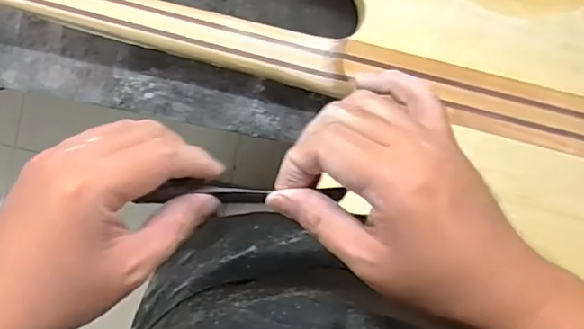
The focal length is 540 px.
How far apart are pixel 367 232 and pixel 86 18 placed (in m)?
0.41

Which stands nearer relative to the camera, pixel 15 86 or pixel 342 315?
pixel 342 315

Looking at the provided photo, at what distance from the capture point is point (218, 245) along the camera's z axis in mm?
659

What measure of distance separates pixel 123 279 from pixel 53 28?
1.463 ft

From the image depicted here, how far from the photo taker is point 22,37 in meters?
0.61

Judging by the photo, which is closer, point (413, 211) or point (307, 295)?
point (413, 211)

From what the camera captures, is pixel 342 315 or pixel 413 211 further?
pixel 342 315

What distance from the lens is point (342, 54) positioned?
54.6 cm

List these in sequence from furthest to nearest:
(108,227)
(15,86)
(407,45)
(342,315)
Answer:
(15,86) → (407,45) → (342,315) → (108,227)

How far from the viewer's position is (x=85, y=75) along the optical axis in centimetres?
62.2

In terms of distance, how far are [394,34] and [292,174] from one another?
0.956ft

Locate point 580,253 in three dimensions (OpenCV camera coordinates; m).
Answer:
(0.270, 0.083, 0.560)

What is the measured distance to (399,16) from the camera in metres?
0.54

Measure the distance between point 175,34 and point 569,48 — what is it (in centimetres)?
39.3

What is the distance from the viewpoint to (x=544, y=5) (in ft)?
1.81

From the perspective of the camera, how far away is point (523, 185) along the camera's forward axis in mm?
561

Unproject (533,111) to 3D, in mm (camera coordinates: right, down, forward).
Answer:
(229, -53, 555)

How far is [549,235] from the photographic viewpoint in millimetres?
561

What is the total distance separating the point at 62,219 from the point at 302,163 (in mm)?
130

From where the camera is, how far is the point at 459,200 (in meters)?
0.29

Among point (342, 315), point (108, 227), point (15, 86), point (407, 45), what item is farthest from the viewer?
point (15, 86)

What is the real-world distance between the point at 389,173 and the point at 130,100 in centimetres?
42.7

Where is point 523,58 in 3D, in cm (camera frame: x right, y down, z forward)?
(22.4, -10.5, 56.1)
